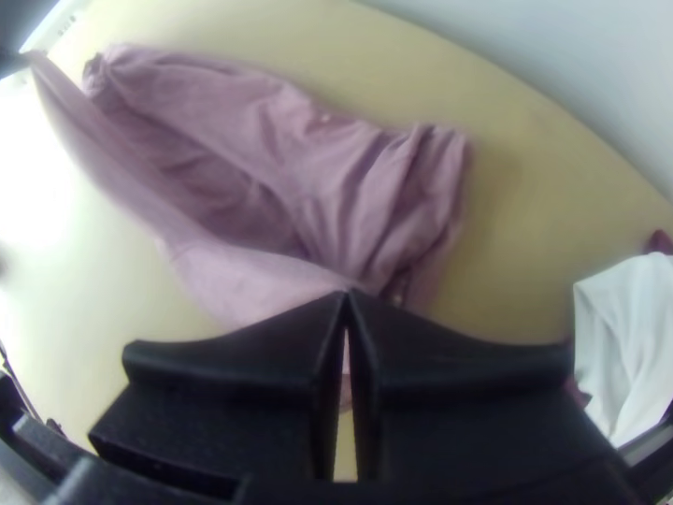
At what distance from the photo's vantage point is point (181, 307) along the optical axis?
27.9cm

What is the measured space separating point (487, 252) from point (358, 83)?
0.209m

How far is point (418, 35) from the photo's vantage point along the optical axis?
300mm

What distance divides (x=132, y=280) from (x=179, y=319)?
7.3 cm

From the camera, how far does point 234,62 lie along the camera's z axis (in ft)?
1.030

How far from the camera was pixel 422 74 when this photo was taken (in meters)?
0.292

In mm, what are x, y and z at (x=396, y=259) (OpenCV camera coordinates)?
(45, 6, 239)

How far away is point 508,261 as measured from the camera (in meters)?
0.260

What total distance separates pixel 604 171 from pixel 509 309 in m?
0.202

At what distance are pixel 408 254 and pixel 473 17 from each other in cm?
35.8

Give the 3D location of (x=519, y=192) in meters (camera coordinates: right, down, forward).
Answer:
(0.174, -0.054, 0.267)

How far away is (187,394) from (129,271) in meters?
0.316

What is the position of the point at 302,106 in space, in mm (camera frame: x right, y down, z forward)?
(-34, -141, 287)

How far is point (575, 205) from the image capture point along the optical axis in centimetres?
26.0

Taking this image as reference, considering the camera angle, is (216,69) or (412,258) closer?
(412,258)

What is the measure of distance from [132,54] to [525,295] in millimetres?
552

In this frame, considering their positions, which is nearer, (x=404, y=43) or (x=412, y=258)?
(x=412, y=258)

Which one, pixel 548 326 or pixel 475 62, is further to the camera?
pixel 475 62

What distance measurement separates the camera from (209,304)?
0.264m

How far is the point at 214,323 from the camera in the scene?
0.270m

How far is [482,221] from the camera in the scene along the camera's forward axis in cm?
26.7
